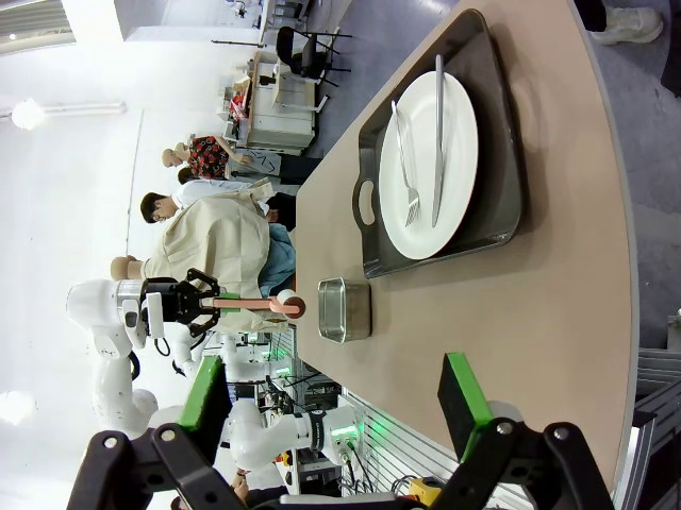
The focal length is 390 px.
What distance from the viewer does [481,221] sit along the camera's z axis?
42.0cm

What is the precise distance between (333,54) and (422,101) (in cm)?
364.5

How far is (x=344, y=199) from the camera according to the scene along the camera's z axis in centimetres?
88.8

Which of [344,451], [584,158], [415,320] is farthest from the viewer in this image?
[344,451]

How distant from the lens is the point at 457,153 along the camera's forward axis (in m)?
0.441

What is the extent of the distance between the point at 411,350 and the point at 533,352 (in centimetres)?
25.3

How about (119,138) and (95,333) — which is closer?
(95,333)

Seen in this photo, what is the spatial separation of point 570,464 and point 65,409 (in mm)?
4798

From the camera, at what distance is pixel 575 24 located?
10.47 inches

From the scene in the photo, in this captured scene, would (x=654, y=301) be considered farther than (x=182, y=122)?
No

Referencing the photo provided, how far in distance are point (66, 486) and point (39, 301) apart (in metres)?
2.258

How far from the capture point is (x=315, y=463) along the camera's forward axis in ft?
7.474

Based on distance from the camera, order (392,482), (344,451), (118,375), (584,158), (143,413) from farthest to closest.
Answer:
1. (344,451)
2. (392,482)
3. (143,413)
4. (118,375)
5. (584,158)

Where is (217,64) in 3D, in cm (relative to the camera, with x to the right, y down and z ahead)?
(-134.7, -215.4, 368.4)

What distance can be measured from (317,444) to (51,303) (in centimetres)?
381.1

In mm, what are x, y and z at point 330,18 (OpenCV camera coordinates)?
(-116, -2613, 3579)

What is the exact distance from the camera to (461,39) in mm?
422

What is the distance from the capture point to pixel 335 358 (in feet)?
3.000

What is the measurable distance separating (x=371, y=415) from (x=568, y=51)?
3.349 feet

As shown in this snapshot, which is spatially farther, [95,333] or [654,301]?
[654,301]

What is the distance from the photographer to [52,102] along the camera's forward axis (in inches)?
129.81

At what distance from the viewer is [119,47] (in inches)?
123.84

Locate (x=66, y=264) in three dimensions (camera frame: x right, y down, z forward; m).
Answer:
(-2.960, 0.026, 3.425)
